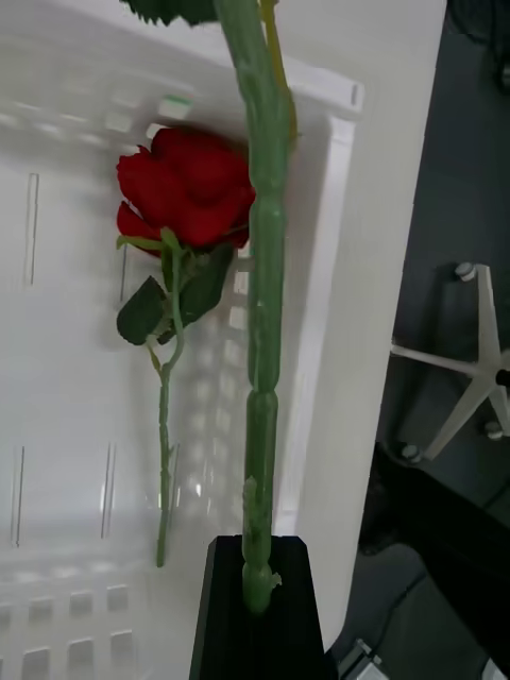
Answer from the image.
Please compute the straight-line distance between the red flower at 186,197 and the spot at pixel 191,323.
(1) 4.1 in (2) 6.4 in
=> 1
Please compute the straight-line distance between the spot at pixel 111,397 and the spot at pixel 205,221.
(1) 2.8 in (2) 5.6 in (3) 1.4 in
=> 2
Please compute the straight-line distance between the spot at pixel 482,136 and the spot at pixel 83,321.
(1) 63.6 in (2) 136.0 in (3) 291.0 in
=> 1
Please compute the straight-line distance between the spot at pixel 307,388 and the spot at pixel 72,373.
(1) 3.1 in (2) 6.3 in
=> 2
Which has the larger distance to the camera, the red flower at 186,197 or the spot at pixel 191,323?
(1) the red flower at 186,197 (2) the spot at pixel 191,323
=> 2
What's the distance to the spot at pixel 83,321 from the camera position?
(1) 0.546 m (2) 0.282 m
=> 2
